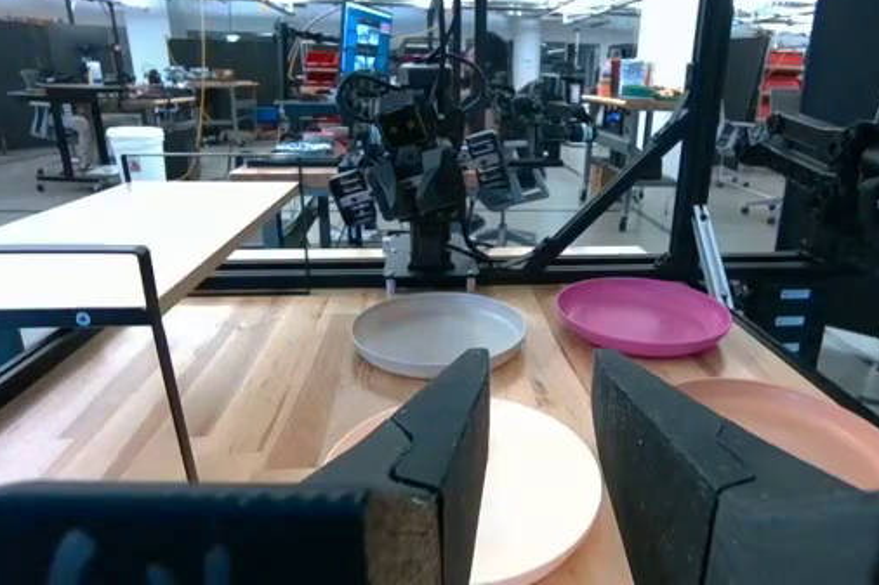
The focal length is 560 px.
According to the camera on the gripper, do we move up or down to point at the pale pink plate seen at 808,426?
Down
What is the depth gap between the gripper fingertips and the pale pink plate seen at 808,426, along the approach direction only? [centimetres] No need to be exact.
About 30 centimetres
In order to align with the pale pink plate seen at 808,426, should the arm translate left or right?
Right
